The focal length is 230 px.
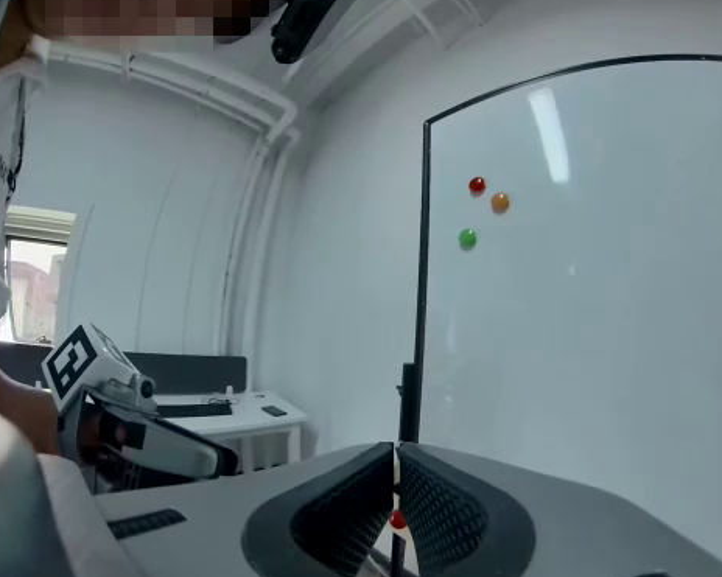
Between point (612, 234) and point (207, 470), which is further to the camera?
point (612, 234)

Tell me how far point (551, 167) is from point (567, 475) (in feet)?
1.49

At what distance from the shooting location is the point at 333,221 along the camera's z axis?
1.51m

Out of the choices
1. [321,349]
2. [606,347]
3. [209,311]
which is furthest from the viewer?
[209,311]

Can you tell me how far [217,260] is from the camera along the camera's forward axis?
1593mm

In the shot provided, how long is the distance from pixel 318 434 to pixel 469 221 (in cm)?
136.2

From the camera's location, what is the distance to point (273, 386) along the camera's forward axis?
1.65 m

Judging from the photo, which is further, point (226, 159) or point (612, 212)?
point (226, 159)

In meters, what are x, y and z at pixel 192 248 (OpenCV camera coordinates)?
(-1.156, -0.304, 1.503)

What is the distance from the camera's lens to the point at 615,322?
0.18m

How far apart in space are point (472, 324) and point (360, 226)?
40.89 inches

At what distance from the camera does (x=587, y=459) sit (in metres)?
0.16

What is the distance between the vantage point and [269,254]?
1846 mm

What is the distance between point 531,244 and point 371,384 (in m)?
0.87

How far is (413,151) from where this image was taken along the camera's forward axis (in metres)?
1.10

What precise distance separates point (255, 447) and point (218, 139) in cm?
232.1

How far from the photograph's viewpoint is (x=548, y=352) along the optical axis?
0.786 feet

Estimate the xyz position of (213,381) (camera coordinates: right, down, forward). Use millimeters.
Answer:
(-966, 558, 1353)

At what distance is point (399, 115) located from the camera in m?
1.28

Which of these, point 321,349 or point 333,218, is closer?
point 321,349

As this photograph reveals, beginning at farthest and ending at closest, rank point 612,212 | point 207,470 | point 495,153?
point 495,153 → point 612,212 → point 207,470

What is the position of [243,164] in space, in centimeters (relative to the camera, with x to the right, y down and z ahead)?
(-95.1, -100.4, 177.8)

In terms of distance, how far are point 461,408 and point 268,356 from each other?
5.391ft
